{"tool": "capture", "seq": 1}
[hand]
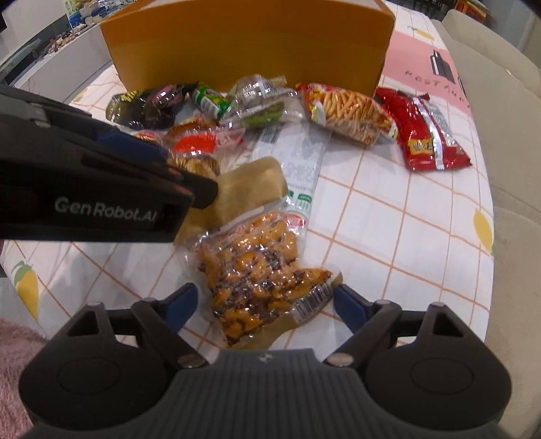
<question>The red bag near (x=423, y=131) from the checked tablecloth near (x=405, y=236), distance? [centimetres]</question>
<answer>10.9 cm.</answer>
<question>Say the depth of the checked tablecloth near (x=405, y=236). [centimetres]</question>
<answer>17.3 cm.</answer>
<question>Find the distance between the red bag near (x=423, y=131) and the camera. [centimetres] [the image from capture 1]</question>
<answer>19.5 cm.</answer>
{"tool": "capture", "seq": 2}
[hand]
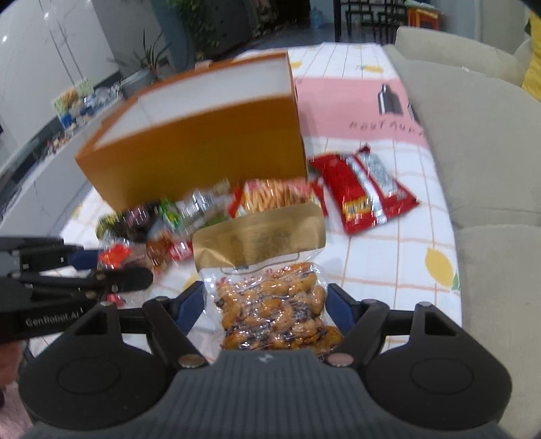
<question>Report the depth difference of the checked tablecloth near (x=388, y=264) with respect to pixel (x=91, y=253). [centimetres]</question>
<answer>3.5 cm.</answer>
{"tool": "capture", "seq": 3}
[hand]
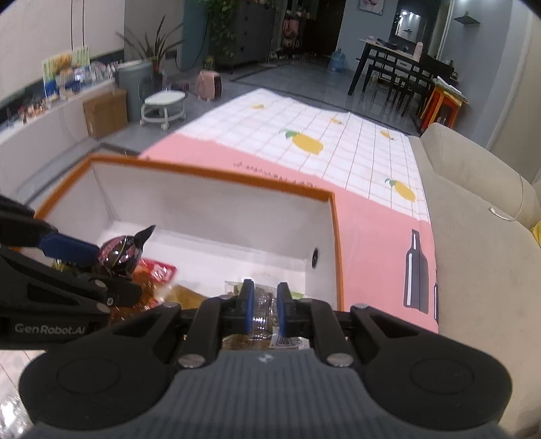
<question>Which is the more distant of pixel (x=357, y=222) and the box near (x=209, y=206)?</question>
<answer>Pixel (x=357, y=222).</answer>
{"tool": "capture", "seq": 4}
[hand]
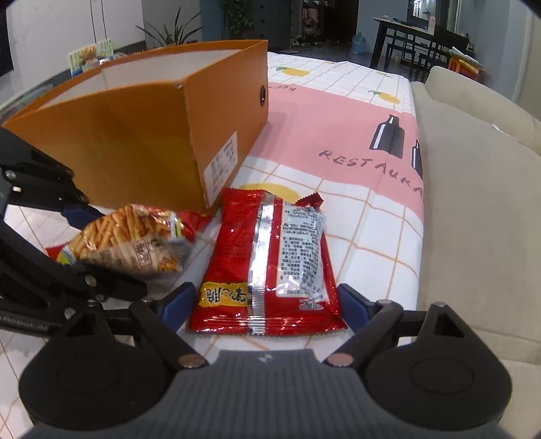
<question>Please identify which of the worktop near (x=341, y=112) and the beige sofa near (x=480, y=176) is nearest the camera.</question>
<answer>The beige sofa.</answer>
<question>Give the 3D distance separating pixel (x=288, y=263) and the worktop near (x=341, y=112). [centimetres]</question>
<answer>33.1 cm.</answer>
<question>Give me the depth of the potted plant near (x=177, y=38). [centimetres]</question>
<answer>153.2 cm.</answer>
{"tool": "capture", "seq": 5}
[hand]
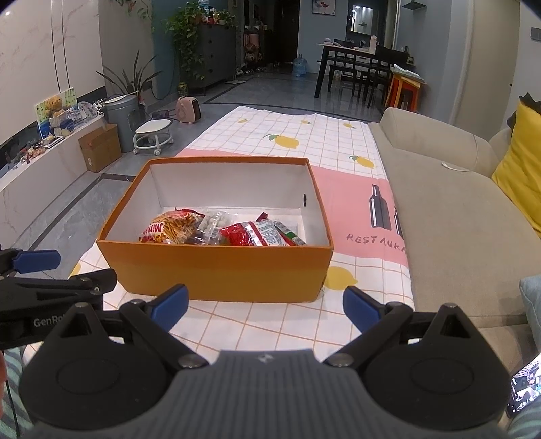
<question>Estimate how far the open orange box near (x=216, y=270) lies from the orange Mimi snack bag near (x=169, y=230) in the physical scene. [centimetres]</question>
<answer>10.0 cm.</answer>
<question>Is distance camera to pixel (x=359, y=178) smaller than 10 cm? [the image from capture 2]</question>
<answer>No.</answer>
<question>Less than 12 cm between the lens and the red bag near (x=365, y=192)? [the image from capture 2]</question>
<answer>No.</answer>
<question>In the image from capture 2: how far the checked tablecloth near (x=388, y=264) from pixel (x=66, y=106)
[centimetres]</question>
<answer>202.2 cm.</answer>
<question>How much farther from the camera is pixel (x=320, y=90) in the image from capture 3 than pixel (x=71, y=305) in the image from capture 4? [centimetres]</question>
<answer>243.8 cm.</answer>
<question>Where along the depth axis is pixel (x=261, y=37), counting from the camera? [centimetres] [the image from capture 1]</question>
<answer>17.7 cm.</answer>
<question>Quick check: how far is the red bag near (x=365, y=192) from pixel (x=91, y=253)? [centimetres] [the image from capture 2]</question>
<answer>26.2 cm.</answer>
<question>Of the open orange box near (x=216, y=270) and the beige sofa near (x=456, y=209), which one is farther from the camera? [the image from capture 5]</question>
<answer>The beige sofa.</answer>
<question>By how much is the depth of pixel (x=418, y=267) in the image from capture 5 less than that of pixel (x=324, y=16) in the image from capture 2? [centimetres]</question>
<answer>280.8 cm.</answer>
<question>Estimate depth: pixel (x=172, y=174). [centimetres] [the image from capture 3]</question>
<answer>24.8 cm.</answer>
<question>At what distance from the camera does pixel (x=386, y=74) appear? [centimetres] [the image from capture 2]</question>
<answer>48.8 cm.</answer>
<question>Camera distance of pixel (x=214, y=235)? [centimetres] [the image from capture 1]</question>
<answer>15.7 cm.</answer>
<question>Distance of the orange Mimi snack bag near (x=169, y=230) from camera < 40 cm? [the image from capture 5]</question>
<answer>Yes.</answer>
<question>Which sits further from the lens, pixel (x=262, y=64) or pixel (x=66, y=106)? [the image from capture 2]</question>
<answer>Pixel (x=66, y=106).</answer>
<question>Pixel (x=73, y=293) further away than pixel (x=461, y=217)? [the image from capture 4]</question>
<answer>No.</answer>
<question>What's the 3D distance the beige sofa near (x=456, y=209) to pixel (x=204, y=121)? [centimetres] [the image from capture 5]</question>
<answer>201.4 cm.</answer>
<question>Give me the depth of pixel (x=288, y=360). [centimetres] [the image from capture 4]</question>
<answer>5.5 cm.</answer>
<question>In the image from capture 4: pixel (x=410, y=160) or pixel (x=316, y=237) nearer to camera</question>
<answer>Pixel (x=316, y=237).</answer>
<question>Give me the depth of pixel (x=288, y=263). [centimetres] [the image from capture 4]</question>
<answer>12.7 cm.</answer>
